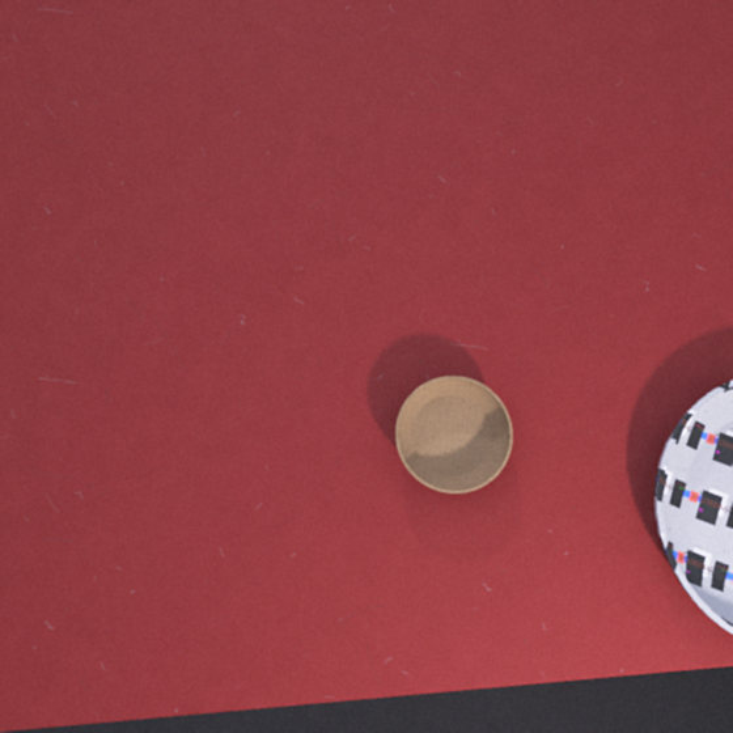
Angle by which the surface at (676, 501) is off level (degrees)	22 deg
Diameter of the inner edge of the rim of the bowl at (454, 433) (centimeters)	9.1cm
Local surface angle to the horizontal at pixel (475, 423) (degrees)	0 deg
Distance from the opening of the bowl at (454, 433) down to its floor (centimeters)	1.9cm
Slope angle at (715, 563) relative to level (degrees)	1 deg
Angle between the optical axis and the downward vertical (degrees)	10 deg
